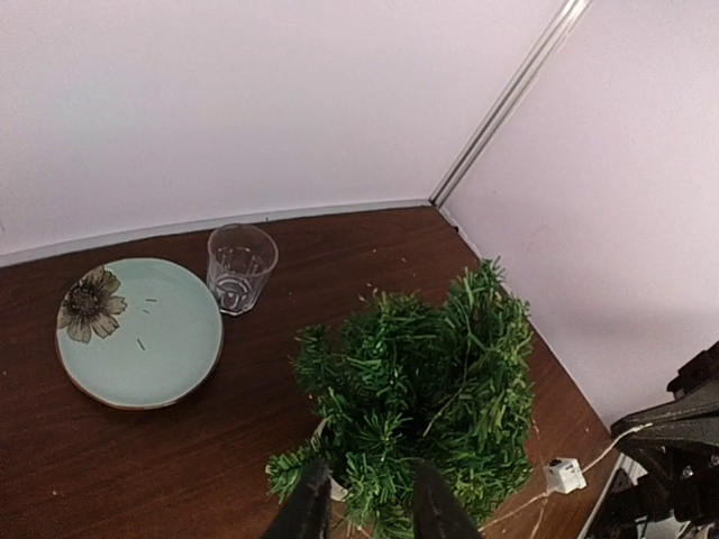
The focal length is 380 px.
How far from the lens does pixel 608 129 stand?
595 millimetres

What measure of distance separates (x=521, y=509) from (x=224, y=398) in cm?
43.0

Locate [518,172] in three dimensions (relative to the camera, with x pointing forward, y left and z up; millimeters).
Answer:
(763, -326, 239)

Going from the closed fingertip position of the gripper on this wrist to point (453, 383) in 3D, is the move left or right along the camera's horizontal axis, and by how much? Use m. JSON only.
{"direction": "right", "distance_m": 0.052}

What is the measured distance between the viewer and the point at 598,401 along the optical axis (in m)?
0.700

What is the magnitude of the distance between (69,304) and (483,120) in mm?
832

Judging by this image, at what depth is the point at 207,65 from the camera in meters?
0.362

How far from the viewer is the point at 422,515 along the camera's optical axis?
0.253 ft

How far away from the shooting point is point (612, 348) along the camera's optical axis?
0.665 meters

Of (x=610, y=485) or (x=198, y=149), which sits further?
(x=610, y=485)

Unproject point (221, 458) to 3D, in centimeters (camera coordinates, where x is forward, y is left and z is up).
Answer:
(33.8, 15.1, -18.2)

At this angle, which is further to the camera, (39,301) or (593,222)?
(593,222)

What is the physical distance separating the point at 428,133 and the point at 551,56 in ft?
1.075

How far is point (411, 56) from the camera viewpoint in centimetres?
52.1

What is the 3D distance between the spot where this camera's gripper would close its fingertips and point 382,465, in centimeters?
12.4

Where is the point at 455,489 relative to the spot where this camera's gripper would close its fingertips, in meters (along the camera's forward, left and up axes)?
(0.090, -0.046, -0.062)

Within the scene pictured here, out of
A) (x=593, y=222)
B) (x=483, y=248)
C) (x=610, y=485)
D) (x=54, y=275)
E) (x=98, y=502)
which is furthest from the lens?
(x=483, y=248)

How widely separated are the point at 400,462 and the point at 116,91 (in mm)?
448

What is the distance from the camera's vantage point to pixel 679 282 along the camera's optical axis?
1.787 feet

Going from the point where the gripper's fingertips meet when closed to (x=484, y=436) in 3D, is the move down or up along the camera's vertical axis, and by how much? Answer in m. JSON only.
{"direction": "down", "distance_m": 0.034}

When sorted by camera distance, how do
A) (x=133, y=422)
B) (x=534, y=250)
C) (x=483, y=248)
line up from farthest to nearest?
(x=483, y=248), (x=534, y=250), (x=133, y=422)

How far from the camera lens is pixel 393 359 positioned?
0.251 metres

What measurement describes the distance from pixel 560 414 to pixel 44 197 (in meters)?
0.869

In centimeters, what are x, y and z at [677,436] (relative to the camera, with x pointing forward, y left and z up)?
(12.5, -14.3, -7.2)

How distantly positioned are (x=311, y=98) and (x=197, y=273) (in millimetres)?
292

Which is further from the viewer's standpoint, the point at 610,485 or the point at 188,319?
the point at 610,485

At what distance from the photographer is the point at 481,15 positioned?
510 mm
